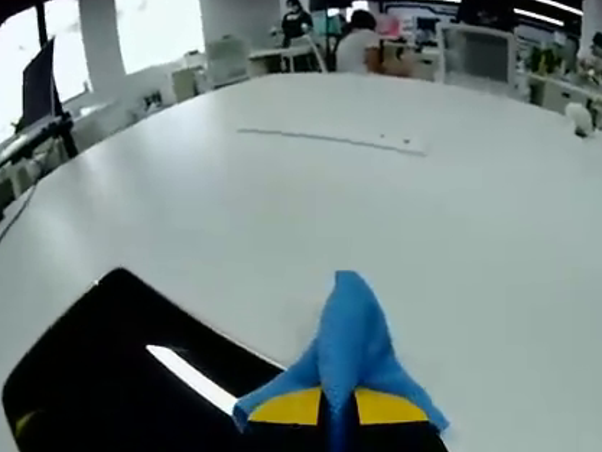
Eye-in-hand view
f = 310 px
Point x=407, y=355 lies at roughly 137 millimetres from the camera.
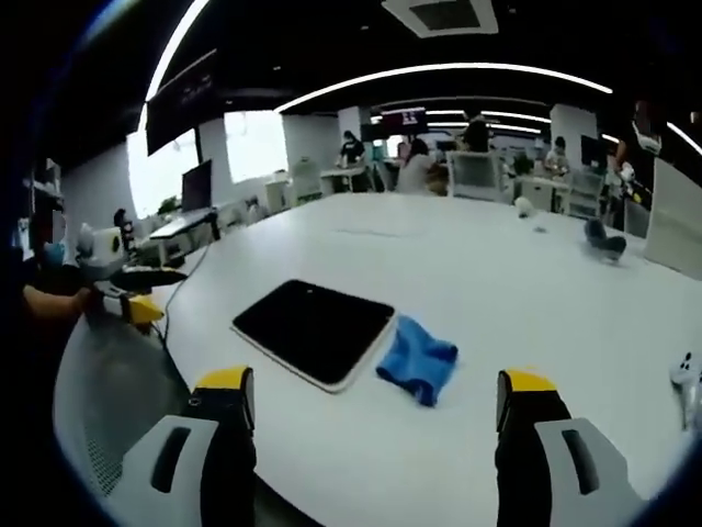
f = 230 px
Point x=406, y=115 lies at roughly 2527 millimetres from the camera.
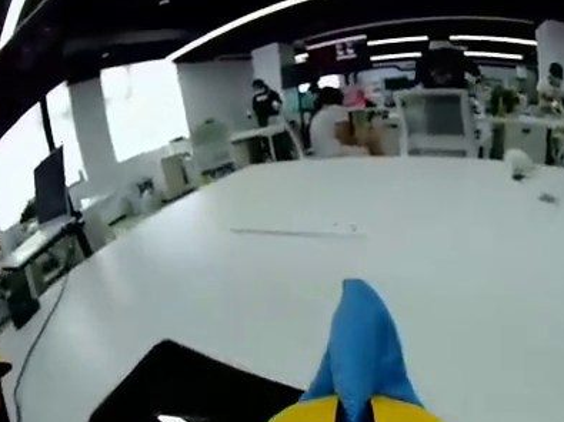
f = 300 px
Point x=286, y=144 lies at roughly 4218 millimetres from the camera.
